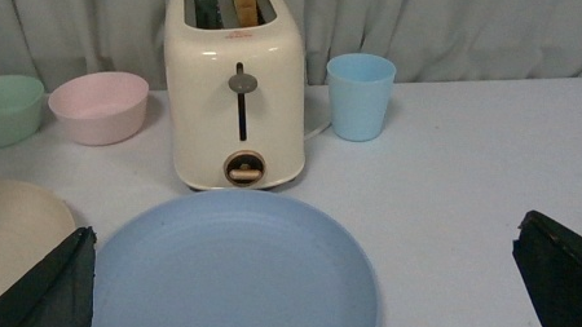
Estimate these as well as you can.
How far does the blue plate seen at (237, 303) lie from the point of view of this shot (cm)? -> 39.4 cm or so.
What left-right and up-down translation of the end effector aligns it with the blue plate, leaving depth alone (cm)? -> 1.2 cm left and 25.2 cm down, roughly.
The gripper must shift which way to line up with the toaster, left or right? -> Left, no doubt.
I need the approach-axis distance from the fingertips to the toaster. (in cm) -> Close to 31.5 cm.
